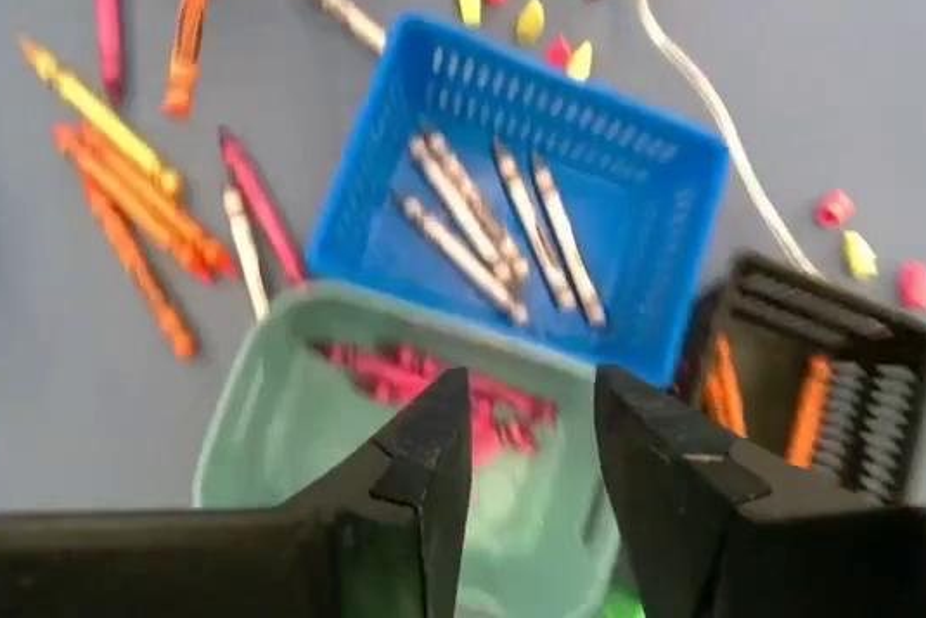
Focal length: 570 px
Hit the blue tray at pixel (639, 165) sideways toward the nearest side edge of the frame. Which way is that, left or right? right
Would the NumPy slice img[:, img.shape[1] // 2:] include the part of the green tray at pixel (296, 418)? no
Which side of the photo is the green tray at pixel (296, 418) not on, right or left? right
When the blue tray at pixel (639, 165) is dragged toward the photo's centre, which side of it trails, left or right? right
